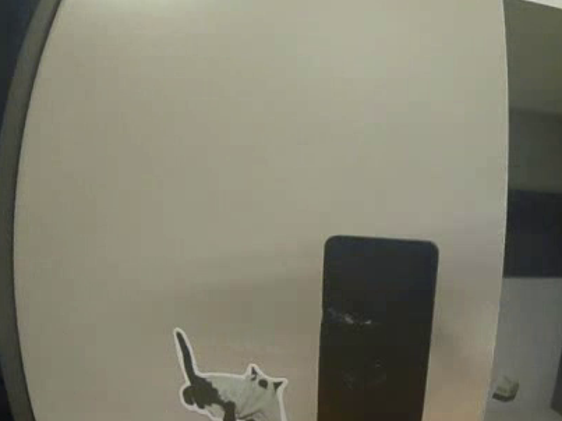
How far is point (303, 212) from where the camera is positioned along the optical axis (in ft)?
0.587

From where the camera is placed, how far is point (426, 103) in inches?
6.58

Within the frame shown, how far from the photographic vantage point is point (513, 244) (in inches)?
19.63

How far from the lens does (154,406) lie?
194mm

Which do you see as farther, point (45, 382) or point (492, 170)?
point (45, 382)

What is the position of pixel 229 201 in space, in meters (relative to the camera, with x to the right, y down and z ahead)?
(-0.022, -0.004, 0.188)

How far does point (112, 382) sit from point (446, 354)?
0.532 ft

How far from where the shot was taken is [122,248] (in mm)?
203

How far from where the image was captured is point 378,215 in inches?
6.65

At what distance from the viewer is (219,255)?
0.617 ft

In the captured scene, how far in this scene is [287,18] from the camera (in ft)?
0.618

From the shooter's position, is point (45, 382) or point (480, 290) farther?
point (45, 382)

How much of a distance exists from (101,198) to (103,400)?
11.7 centimetres

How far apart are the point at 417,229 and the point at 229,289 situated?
3.27 inches

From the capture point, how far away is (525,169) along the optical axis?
0.500 m

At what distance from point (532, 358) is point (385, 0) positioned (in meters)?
0.540

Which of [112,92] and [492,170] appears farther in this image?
[112,92]

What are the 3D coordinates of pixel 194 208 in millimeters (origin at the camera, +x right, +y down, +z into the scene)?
(-38, -1, 193)

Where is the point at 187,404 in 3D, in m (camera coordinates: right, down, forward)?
(-0.047, 0.102, 0.188)

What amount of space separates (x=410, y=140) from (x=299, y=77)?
0.057 m

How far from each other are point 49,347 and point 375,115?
21.3cm
